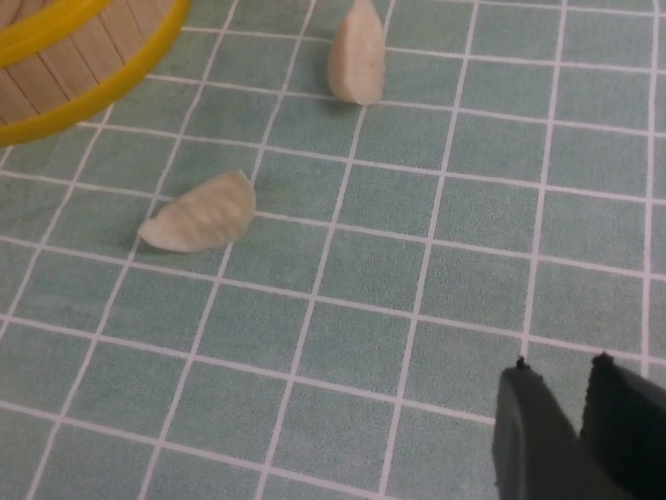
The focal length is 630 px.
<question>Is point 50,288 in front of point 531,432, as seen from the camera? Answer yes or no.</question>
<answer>no</answer>
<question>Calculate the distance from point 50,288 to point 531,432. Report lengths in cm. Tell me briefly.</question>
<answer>About 28.3 centimetres, straight-line.</answer>
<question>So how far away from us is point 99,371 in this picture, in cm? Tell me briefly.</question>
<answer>29.2 centimetres, roughly.</answer>
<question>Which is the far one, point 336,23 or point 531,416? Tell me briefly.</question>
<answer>Point 336,23 is farther.</answer>
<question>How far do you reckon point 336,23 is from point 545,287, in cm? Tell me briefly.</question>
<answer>That's roughly 20.6 centimetres.</answer>
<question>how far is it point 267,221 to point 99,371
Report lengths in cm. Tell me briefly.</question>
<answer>Roughly 10.9 centimetres.</answer>
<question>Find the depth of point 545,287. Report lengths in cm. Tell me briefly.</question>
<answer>Estimated at 29.2 centimetres.</answer>
